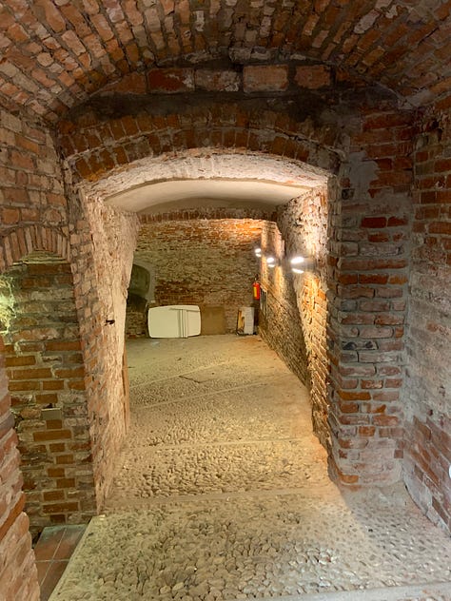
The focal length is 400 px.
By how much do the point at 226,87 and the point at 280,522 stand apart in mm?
3057

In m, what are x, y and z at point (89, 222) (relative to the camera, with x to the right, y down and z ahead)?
(-1.10, -0.63, 3.24)

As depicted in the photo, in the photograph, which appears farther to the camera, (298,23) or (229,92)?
(229,92)

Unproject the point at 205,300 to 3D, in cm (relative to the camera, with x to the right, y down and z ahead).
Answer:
(-46, -1, 943)

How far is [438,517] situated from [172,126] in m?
3.15

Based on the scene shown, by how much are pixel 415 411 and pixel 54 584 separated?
266 centimetres

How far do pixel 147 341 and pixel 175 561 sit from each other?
6.63 m

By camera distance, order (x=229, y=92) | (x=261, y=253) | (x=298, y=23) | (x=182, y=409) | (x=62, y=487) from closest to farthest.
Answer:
(x=298, y=23) < (x=229, y=92) < (x=62, y=487) < (x=182, y=409) < (x=261, y=253)

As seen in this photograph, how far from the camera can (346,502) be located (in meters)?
3.07

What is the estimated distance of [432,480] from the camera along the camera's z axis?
268 centimetres

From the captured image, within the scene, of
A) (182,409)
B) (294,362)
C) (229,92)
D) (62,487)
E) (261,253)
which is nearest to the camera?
(229,92)

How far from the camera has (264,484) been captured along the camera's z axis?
3.45 m

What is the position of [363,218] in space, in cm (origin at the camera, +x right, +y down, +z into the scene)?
(96, -57, 278)

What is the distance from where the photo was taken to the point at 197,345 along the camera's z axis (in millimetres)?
8320

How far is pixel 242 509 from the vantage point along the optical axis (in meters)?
3.13

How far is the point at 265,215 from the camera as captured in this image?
5988 millimetres

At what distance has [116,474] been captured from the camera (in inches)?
146

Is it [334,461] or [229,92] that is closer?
[229,92]

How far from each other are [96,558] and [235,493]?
45.7 inches

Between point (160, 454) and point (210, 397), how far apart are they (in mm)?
1515

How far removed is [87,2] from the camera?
1.71 m

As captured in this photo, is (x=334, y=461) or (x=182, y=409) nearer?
(x=334, y=461)

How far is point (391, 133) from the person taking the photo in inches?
104
